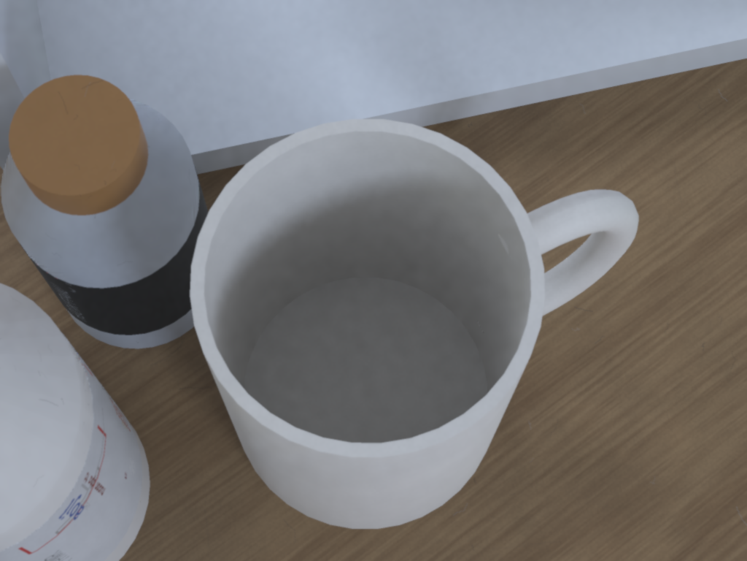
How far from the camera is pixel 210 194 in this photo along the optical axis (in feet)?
1.385

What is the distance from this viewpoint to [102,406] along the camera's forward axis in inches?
12.84

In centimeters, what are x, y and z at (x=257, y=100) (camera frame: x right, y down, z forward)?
(-3.5, -5.3, 41.5)

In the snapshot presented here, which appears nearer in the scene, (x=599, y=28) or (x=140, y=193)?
(x=140, y=193)

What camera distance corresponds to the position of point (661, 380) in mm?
406

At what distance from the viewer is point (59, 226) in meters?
0.332

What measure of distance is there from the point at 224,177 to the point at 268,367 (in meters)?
0.062

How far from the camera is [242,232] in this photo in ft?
1.072

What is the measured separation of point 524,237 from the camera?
30.3 centimetres

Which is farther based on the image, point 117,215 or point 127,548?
point 127,548

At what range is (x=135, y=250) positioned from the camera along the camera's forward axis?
33.9cm

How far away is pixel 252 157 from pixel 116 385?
7.9 cm

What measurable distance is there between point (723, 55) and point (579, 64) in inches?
1.87

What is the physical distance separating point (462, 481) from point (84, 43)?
17.3cm

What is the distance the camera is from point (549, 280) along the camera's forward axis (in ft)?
1.246

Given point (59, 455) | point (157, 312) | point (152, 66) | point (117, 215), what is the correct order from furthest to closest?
point (152, 66) → point (157, 312) → point (117, 215) → point (59, 455)

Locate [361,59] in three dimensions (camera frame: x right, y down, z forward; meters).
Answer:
(-0.004, -0.066, 0.420)
